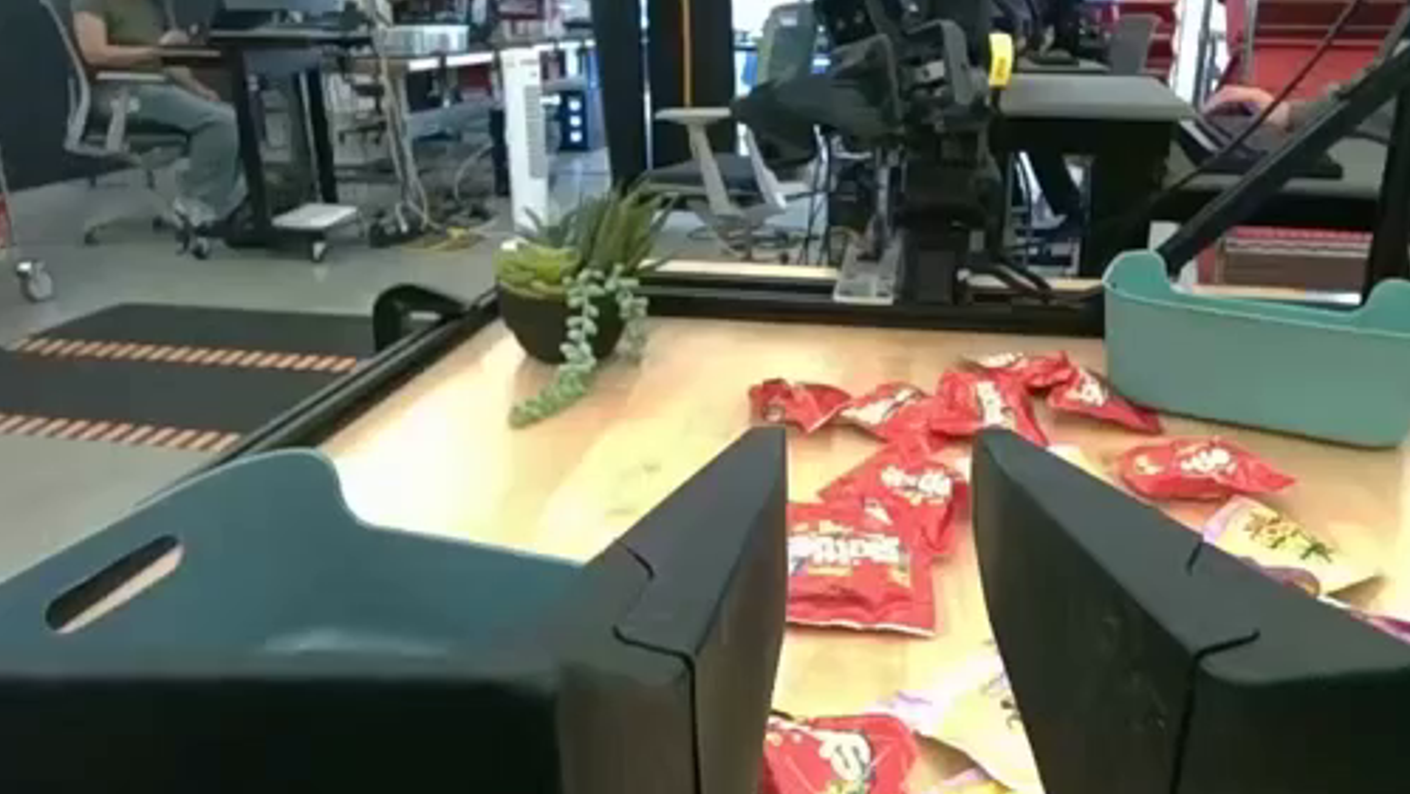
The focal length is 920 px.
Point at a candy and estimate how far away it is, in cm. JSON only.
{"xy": [1188, 467], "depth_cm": 49.9}
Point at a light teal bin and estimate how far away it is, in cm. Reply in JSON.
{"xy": [1301, 368], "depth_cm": 54.8}
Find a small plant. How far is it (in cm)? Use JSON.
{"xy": [577, 255], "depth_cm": 66.1}
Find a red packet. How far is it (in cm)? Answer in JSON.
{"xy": [860, 577], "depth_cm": 39.2}
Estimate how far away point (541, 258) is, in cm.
65.6
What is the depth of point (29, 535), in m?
1.968
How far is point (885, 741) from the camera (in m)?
0.303
